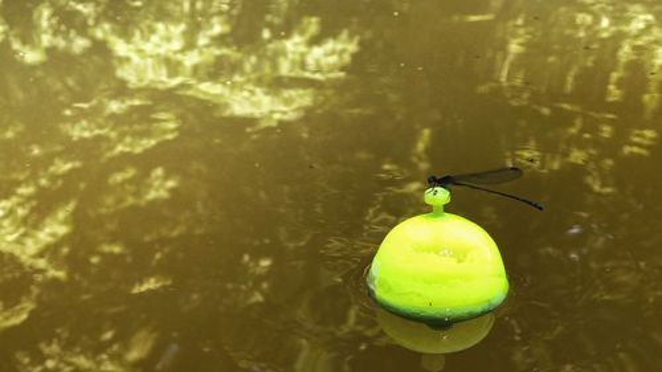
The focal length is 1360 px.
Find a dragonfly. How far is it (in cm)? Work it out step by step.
Location: (483, 182)
Endpoints: (428, 178), (543, 207)
Apparent size = sqrt((543 - 428)^2 + (207 - 178)^2) = 119 px
Physical size ≈ 4.0 cm
Depth = focal length * physical size / apparent size = 1360 * 4.0 / 119 = 45.7 cm
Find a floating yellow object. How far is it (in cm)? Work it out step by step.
Location: (438, 268)
Endpoints: (372, 261), (505, 273)
Apparent size = sqrt((505 - 372)^2 + (273 - 261)^2) = 134 px
Physical size ≈ 4.1 cm
Depth = focal length * physical size / apparent size = 1360 * 4.1 / 134 = 41.6 cm
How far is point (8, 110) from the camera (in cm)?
57.9
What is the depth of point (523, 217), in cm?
46.8
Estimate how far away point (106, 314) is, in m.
0.43
